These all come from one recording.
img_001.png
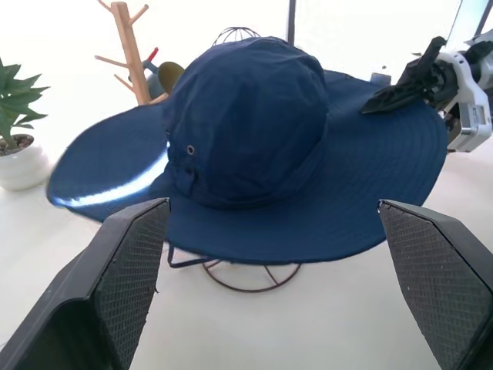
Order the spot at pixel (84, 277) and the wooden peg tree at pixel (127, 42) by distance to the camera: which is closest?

The spot at pixel (84, 277).

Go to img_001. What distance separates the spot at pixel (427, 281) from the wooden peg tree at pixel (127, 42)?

57.2 centimetres.

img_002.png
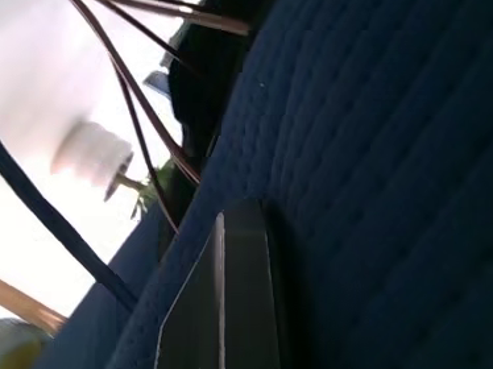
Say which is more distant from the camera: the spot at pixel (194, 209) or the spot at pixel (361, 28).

The spot at pixel (194, 209).

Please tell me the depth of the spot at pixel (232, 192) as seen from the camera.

11.1 centimetres.

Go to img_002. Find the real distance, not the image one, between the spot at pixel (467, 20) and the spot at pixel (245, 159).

5.1 centimetres.

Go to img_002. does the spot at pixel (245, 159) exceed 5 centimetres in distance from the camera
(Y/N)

Y.

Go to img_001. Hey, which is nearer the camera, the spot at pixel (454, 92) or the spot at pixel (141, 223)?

The spot at pixel (141, 223).

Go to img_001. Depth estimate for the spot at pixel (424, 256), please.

8.0 centimetres.

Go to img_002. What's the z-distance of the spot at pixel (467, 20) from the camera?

7.7 centimetres.

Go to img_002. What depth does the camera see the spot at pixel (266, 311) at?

6.8 centimetres.

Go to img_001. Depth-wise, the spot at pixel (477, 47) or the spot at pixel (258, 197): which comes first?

The spot at pixel (258, 197).

